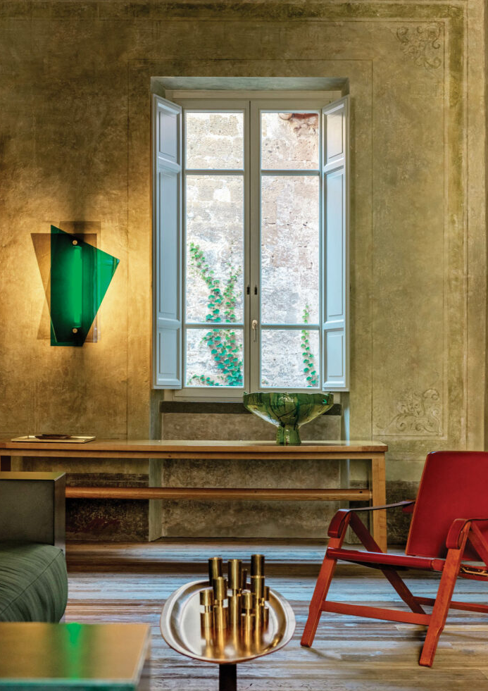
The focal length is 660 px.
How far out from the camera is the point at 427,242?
5.25 metres

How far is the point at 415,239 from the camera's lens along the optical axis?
5247 millimetres

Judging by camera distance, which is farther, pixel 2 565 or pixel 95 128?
pixel 95 128

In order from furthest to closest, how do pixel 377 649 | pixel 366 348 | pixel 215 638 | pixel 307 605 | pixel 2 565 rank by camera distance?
pixel 366 348, pixel 307 605, pixel 377 649, pixel 2 565, pixel 215 638

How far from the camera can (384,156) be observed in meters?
5.27

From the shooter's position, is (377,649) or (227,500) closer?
(377,649)

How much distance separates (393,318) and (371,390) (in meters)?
0.60

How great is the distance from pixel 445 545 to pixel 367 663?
0.80 m

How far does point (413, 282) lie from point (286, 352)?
1162mm

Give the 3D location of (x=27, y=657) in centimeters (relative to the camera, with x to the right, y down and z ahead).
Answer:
(-40, 57, 121)

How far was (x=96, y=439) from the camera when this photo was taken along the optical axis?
16.3 ft

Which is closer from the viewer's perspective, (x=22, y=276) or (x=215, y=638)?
(x=215, y=638)

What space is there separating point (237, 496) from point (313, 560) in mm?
688

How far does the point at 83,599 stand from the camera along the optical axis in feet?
11.7

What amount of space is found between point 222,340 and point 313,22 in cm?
265

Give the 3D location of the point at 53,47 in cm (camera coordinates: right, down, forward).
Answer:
(-152, -238, 530)

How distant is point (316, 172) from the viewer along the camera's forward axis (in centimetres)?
553

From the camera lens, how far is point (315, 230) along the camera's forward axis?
5.55 meters

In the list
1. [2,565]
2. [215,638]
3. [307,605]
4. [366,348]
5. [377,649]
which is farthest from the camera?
[366,348]

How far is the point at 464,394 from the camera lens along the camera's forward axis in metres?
5.20

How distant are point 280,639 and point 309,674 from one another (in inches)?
37.2

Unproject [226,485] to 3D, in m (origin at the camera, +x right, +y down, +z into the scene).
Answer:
(-0.14, 1.14, 5.36)

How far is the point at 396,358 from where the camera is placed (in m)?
5.23
